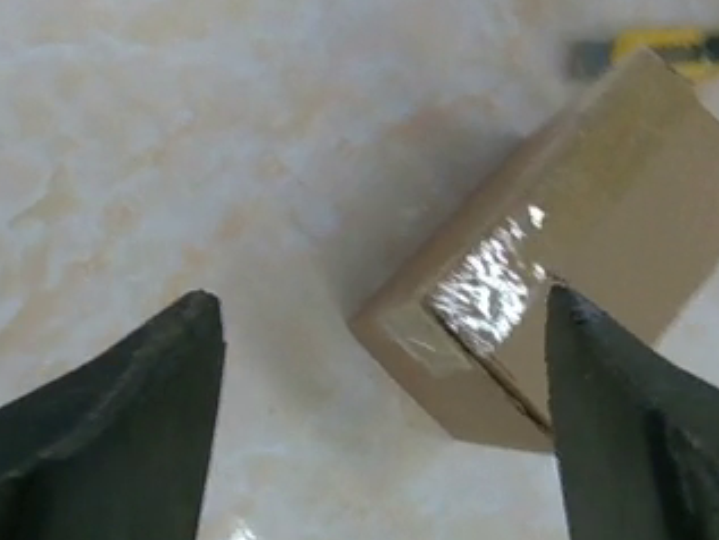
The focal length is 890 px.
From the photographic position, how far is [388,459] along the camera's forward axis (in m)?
0.34

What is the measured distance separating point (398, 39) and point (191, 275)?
0.13 meters

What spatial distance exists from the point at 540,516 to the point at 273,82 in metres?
0.20

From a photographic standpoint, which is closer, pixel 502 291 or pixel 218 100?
pixel 502 291

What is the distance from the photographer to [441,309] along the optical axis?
243 mm

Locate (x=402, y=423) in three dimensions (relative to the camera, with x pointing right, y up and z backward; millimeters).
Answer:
(16, -57, -342)

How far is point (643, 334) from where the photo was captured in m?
0.26

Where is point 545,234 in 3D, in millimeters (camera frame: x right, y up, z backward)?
(53, 10, -253)

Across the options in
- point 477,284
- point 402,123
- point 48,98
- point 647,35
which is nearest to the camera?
point 477,284

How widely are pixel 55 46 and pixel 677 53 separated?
25.9 centimetres

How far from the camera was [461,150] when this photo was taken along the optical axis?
36.3 centimetres

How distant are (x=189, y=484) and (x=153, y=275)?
21.2cm

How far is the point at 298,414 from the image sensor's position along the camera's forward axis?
33.4cm

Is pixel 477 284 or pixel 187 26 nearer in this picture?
pixel 477 284

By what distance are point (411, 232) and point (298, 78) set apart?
77 mm

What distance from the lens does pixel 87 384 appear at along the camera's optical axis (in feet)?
0.34

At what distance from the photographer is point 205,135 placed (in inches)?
13.45

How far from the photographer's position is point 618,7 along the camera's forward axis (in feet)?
1.27

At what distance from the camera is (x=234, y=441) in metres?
0.33

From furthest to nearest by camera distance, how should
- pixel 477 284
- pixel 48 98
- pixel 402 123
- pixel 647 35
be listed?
pixel 647 35, pixel 402 123, pixel 48 98, pixel 477 284

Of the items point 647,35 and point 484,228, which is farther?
point 647,35

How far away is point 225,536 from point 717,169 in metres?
0.21

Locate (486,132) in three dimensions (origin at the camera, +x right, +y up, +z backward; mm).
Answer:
(53, 57, -366)
